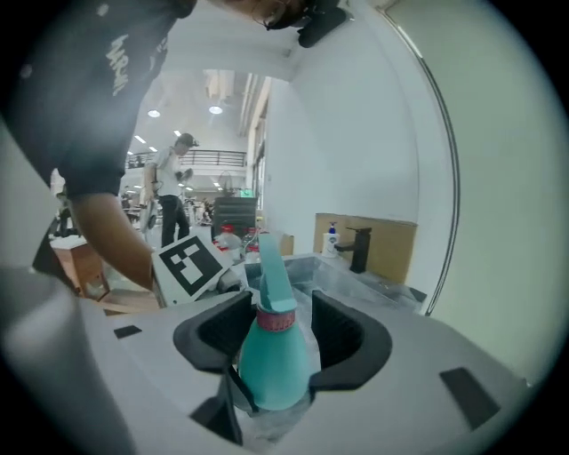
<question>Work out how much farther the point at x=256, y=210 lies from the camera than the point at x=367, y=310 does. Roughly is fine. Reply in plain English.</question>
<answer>The distance from the camera to the point at x=256, y=210 exceeds that to the point at x=367, y=310 by 1.5 metres.</answer>
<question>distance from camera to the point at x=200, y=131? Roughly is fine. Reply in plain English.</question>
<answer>The point at x=200, y=131 lies at roughly 4.2 metres from the camera.</answer>
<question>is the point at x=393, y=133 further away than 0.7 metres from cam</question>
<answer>Nope</answer>
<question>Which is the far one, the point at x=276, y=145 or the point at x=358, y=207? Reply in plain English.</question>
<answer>Looking at the point at x=276, y=145 and the point at x=358, y=207, the one further back is the point at x=276, y=145.</answer>
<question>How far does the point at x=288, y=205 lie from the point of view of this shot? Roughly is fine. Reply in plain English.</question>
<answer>In this image, the depth of the point at x=288, y=205 is roughly 1.4 metres.</answer>
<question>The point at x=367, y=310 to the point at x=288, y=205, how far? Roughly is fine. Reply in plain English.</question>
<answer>The point at x=288, y=205 lies at a distance from the point at x=367, y=310 of about 1.4 metres.</answer>
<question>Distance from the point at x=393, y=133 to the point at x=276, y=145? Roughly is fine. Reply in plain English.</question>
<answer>The real-world distance between the point at x=276, y=145 and the point at x=393, y=133 is approximately 1.8 metres.</answer>
